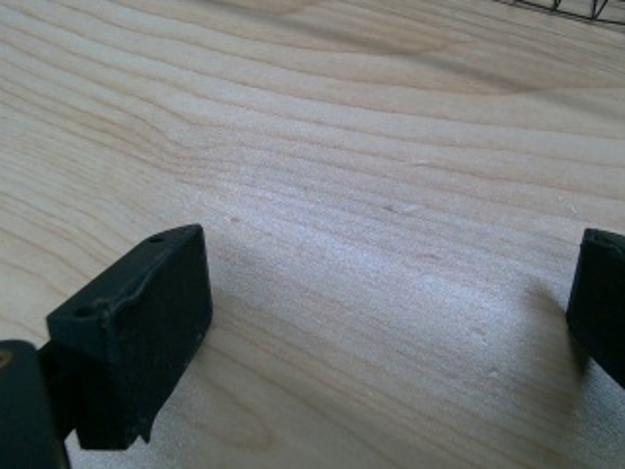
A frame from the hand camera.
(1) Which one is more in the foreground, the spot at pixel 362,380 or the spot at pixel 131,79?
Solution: the spot at pixel 362,380
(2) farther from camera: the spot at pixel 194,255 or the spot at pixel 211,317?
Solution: the spot at pixel 211,317
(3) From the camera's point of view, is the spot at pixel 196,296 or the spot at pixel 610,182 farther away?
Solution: the spot at pixel 610,182
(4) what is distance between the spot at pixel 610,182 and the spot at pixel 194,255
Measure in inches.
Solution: 4.3 inches
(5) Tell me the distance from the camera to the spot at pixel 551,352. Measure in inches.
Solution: 3.6 inches
